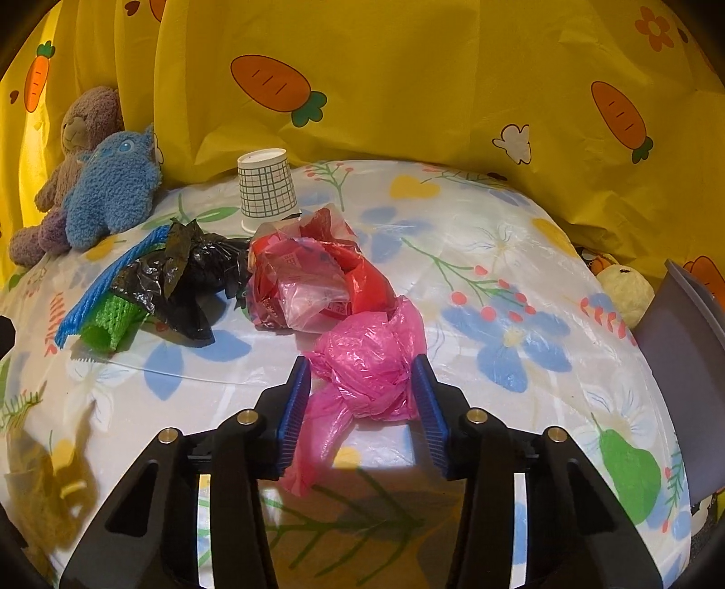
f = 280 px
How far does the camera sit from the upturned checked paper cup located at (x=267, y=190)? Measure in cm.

24.7

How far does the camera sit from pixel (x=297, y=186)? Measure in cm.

34.1

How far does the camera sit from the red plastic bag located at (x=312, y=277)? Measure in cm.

14.5

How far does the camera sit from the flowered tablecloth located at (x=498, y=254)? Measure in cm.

23.9

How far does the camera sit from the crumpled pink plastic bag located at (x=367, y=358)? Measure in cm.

10.9

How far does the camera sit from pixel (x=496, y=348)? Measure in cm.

17.0

